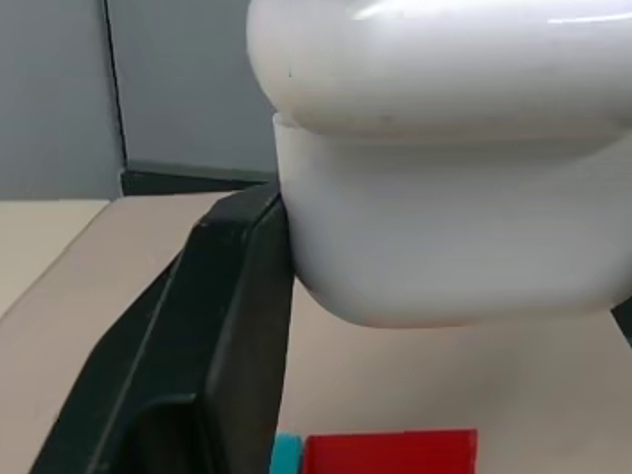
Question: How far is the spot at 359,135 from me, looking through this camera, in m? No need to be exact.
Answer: approx. 0.08 m

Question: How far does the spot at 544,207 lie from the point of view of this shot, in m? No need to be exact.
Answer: approx. 0.08 m

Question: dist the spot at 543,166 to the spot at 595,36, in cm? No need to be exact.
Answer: approx. 2 cm

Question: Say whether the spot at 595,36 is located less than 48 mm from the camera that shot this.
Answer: no

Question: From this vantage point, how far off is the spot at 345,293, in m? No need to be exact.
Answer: approx. 0.09 m

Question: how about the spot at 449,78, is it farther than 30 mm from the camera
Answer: yes

